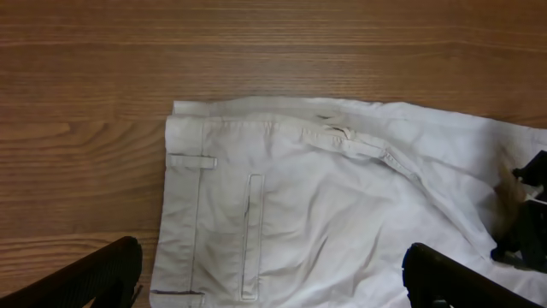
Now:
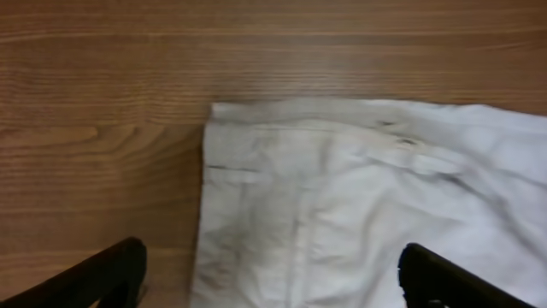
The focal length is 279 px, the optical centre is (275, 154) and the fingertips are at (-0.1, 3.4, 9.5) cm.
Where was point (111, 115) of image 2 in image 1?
[83, 112]
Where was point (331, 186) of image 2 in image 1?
[277, 170]
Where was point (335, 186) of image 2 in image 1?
[281, 171]
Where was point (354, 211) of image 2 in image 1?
[299, 193]
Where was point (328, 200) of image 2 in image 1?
[276, 183]
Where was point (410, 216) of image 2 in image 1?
[347, 196]
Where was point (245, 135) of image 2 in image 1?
[200, 126]
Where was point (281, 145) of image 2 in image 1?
[232, 134]
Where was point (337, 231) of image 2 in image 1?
[284, 210]
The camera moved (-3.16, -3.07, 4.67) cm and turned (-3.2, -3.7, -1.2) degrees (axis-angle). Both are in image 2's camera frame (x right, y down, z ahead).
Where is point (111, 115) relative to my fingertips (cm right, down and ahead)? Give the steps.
In image 1: (83, 112)
Lens distortion: small
Without the rotation = (83, 112) rotated by (3.2, 3.7, 1.2) degrees = (108, 94)
Disparity in y = 94 − 115 = -21 px
Pixels from centre = 94 − 154 = -60 px
Depth = (focal length × move down − pixels from centre × move ahead) ÷ disparity = (279 × (-3.07) − (-60) × 4.67) ÷ (-21) = (-856.53 − (-280.2)) ÷ (-21) = -576.33 ÷ (-21) = 27.4 cm
Right of the camera ≈ -16.2 cm
Down from the camera ≈ -4.0 cm
Offset = (right, down, depth) − fingertips = (-16.2, -4.0, 27.4) − (-0.1, 3.4, 9.5) = (-16.1, -7.4, 17.9) cm
Is that point where the fingertips would close? no
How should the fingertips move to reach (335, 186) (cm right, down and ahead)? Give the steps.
In image 1: (281, 171)
Lens distortion: small
Without the rotation = (281, 171) rotated by (3.2, 3.7, 1.2) degrees = (299, 156)
Disparity in x = 299 − 335 = -36 px
Pixels from centre = 299 − 275 = 24 px
Depth = (focal length × move right − pixels from centre × move ahead) ÷ disparity = (279 × (-3.16) − 24 × 4.67) ÷ (-36) = (-881.64 − 112.08) ÷ (-36) = -993.72 ÷ (-36) = 27.6 cm
Right of the camera = (x − centre x) × depth ÷ focal length = (335 − 275) × 27.6 ÷ 279 = 5.9 cm
Down from the camera = (y − centre y) × depth ÷ focal length = (186 − 154) × 27.6 ÷ 279 = 3.2 cm
Offset = (right, down, depth) − fingertips = (5.9, 3.2, 27.6) − (-0.1, 3.4, 9.5) = (6.0, -0.2, 18.1) cm
Is that point where the fingertips would close? no
